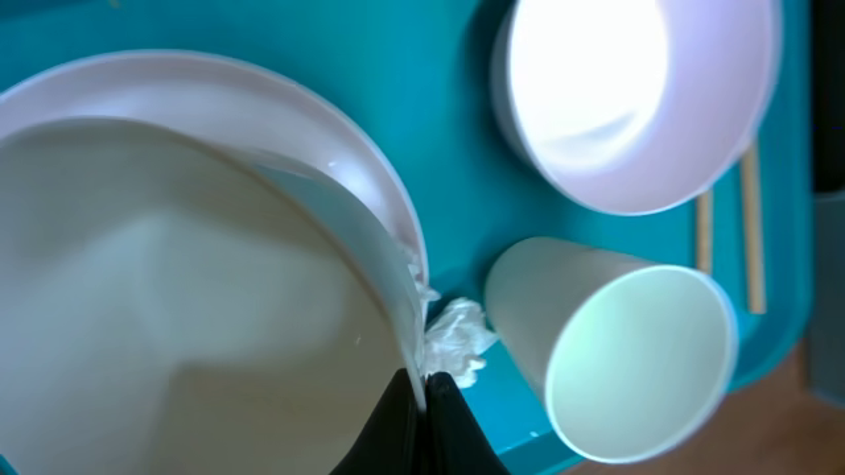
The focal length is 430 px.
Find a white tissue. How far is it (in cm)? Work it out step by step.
Position in the image: (458, 337)
Endpoints: (429, 328), (482, 352)
Size in pixels = sqrt((482 - 429)**2 + (352 - 328)**2) = 58 px
Physical size ~ 2.8 cm
Distance from the camera = focal length * physical size / size in pixels = 430 * 2.8 / 58 = 20.8 cm
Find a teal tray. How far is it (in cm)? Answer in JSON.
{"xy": [388, 54], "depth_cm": 18.3}
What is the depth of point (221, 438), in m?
0.146
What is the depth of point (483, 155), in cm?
20.4
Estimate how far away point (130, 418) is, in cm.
14.2
